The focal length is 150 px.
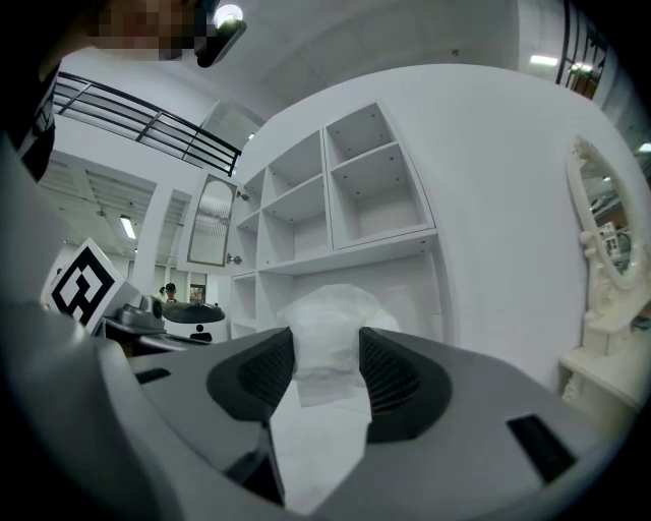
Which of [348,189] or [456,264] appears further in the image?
[348,189]

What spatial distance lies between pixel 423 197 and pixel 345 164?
0.990ft

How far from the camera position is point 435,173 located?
20.83 inches

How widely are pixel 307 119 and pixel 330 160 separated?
1.134 meters

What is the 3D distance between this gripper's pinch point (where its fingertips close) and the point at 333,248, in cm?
37.6

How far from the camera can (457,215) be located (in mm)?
474

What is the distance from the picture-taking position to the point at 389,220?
2.081 feet

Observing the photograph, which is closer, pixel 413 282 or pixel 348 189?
pixel 413 282

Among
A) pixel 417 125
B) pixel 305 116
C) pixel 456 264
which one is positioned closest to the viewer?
pixel 456 264

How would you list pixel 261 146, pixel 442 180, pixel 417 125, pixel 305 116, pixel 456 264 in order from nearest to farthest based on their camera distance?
pixel 456 264 < pixel 442 180 < pixel 417 125 < pixel 305 116 < pixel 261 146

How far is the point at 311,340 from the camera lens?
0.290 ft

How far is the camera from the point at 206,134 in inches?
75.86

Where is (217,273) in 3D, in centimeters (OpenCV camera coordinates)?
(-62.0, 9.1, 75.9)

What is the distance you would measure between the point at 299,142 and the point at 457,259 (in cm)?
90.7

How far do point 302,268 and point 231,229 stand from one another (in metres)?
0.582

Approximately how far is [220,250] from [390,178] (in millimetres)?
962

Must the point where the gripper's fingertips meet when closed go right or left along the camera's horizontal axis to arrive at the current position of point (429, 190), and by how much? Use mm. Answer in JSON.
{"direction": "right", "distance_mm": 274}

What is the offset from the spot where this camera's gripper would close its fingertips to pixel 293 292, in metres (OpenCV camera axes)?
(-0.183, 0.148, 0.740)

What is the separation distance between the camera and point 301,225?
0.917m

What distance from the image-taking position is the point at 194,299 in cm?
558.1

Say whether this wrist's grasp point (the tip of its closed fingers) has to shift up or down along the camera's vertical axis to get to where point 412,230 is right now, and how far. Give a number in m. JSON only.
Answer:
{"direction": "up", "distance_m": 0.120}

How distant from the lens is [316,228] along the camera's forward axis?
0.852 meters

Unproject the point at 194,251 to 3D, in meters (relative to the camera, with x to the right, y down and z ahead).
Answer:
(-0.706, -0.028, 0.673)

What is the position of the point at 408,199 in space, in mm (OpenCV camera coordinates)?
(351, -247, 597)

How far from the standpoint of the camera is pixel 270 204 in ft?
2.360

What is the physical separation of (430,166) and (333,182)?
1.477 feet
